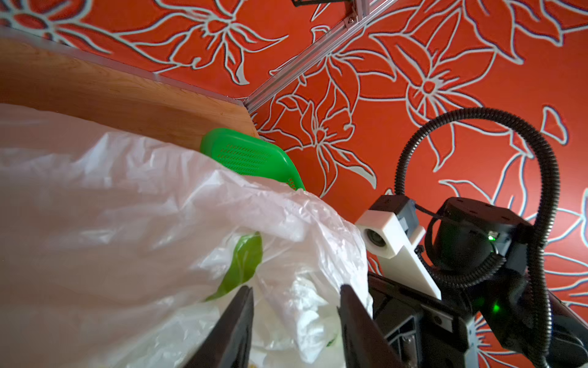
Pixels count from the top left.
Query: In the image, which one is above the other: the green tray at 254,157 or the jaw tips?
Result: In the image, the green tray at 254,157 is above the jaw tips.
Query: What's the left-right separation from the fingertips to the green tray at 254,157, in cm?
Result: Should be 8cm left.
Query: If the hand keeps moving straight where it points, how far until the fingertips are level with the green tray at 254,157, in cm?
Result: 32cm along the approach axis.
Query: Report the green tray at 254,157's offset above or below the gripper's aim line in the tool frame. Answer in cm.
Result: Shift 6cm down.
